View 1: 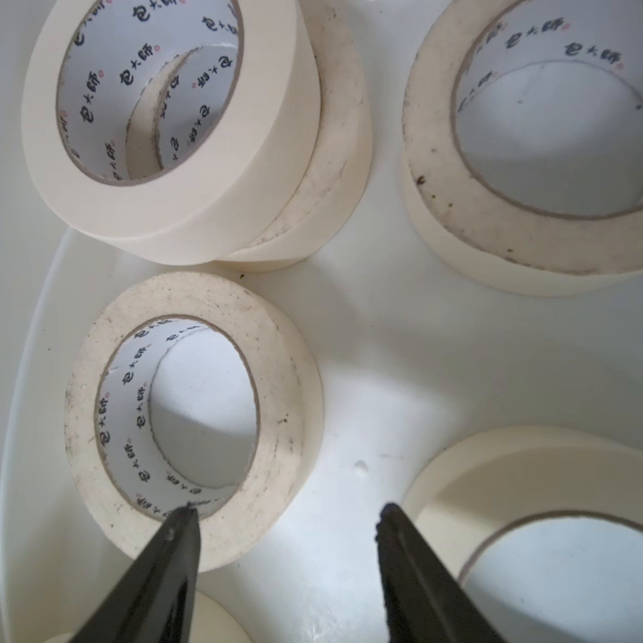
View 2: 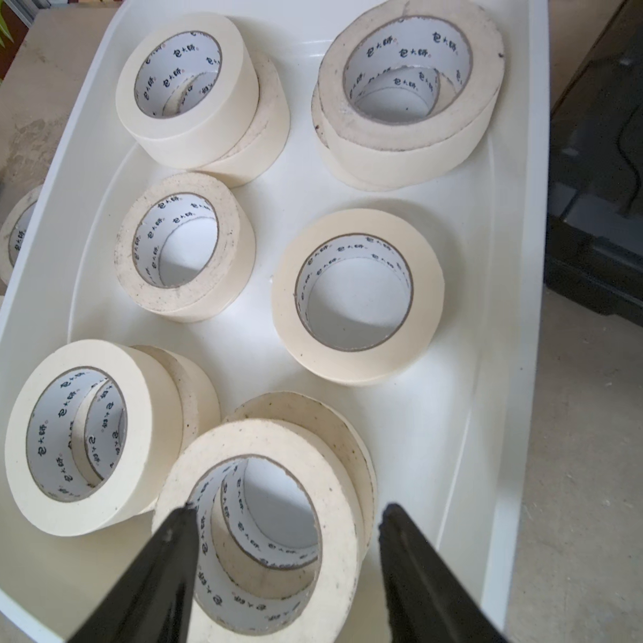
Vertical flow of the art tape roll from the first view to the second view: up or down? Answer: Up.
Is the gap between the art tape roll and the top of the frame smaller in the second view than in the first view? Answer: Yes.
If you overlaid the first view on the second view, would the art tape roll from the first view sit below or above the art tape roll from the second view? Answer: Below.
